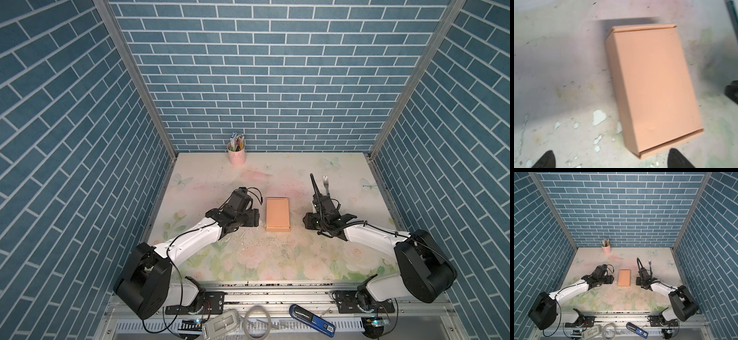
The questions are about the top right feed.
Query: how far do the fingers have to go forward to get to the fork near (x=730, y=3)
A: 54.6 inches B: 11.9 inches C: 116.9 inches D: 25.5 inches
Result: B
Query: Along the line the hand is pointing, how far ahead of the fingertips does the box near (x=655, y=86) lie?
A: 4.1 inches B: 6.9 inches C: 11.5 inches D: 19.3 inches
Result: A
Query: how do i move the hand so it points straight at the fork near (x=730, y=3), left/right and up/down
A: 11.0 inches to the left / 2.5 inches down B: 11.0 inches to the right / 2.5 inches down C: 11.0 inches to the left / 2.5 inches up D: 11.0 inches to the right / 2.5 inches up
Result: D
